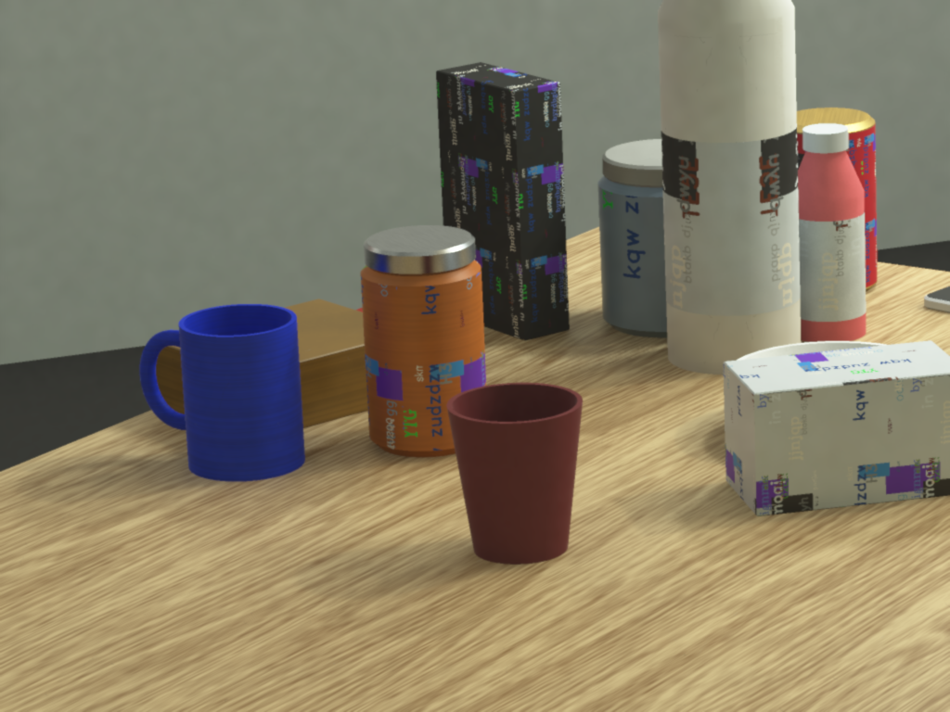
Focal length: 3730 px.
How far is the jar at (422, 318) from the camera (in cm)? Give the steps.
True span ≈ 14.3 cm
Endpoints: (418, 225), (429, 456)
Span in pixels = √((429 − 418)² + (456 − 225)²) = 231 px
Distance = focal length × true span / span in pixels = 3730 × 14.3 / 231 = 230.9 cm
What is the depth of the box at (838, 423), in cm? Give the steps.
True span ≈ 9.7 cm
Endpoints: (831, 350), (846, 506)
Span in pixels = √((846 − 831)² + (506 − 350)²) = 157 px
Distance = focal length × true span / span in pixels = 3730 × 9.7 / 157 = 230.5 cm
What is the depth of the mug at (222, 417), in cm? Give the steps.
True span ≈ 11.2 cm
Endpoints: (215, 307), (226, 480)
Span in pixels = √((226 − 215)² + (480 − 307)²) = 173 px
Distance = focal length × true span / span in pixels = 3730 × 11.2 / 173 = 241.5 cm
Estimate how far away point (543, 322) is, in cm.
252.7
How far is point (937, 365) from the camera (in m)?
2.171
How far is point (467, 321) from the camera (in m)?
2.271
